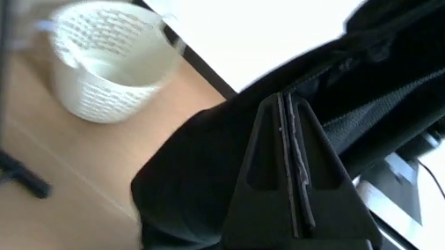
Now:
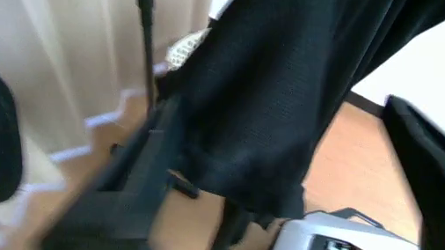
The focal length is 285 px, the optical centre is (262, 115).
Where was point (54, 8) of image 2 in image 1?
out of view
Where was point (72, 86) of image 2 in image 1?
out of view
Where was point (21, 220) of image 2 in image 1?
out of view
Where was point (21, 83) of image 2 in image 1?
out of view
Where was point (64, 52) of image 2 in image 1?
out of view
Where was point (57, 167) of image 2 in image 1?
out of view
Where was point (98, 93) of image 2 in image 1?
out of view
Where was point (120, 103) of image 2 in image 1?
out of view
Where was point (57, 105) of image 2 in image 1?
out of view
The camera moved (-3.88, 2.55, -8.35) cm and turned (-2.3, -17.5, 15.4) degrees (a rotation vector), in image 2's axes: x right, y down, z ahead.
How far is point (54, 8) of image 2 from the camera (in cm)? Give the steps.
In image 1: out of view, so can't triangulate
Depth ≈ 65.6 cm
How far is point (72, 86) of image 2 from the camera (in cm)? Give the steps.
In image 1: out of view, so can't triangulate
Depth ≈ 86.0 cm
